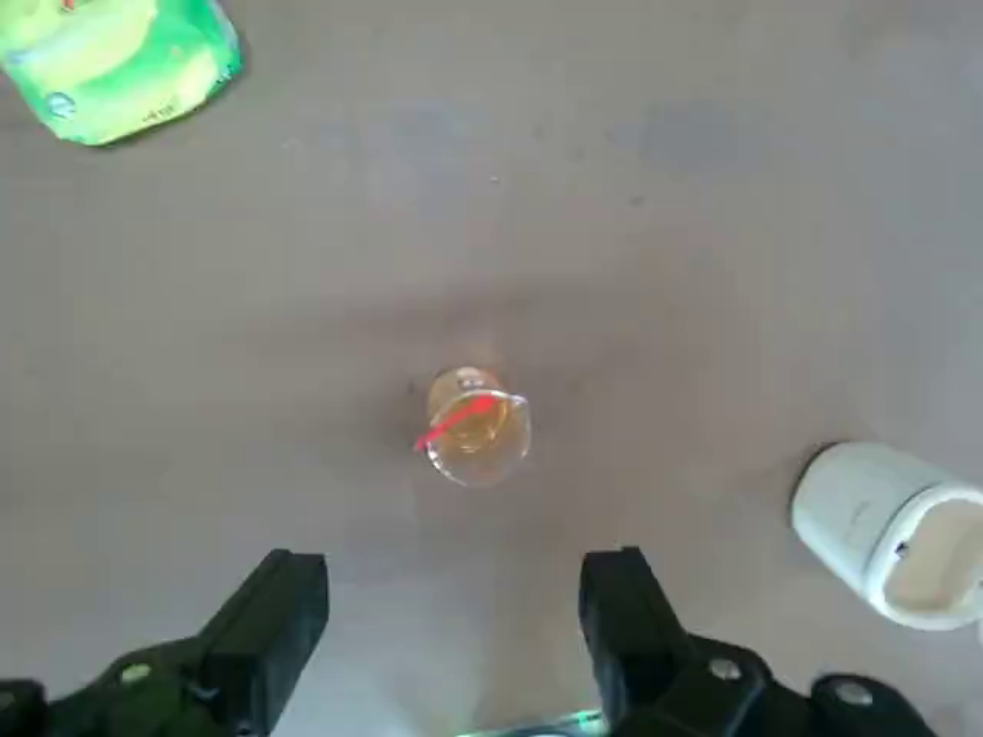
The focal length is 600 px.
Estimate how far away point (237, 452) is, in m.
0.523
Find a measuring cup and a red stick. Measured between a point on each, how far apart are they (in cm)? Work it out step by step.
Measuring cup: at (479, 438), depth ≈ 51.4 cm
Red stick: at (449, 423), depth ≈ 47.0 cm
Difference across the image ≈ 2.9 cm
Depth difference = 51.4 - 47.0 = 4.4 cm
Distance = √(difference across the image² + depth difference²) = √(2.9² + 4.4²) = 5.3 cm
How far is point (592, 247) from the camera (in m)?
0.520
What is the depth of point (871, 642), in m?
0.688
